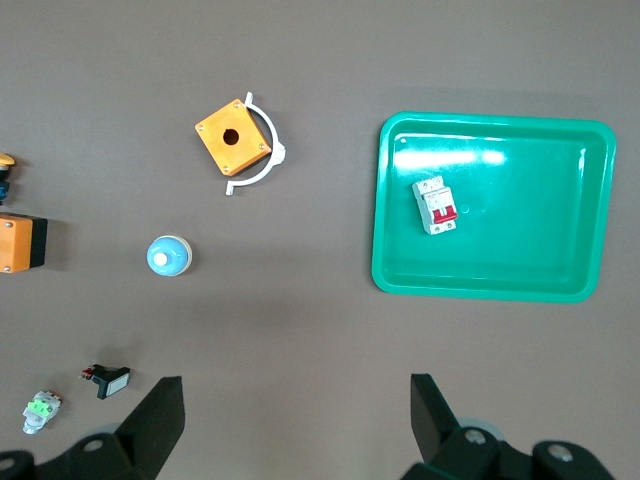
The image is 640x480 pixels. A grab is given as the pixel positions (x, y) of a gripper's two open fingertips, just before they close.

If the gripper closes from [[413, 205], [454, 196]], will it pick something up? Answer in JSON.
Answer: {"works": true}

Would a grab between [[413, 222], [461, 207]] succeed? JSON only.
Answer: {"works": true}

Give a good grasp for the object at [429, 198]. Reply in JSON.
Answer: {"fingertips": [[415, 211], [455, 199]]}

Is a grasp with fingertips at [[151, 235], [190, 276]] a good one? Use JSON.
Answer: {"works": true}

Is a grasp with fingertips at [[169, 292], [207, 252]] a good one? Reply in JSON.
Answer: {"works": false, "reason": "slips"}

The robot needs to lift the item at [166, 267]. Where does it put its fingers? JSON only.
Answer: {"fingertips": [[162, 229], [183, 278]]}

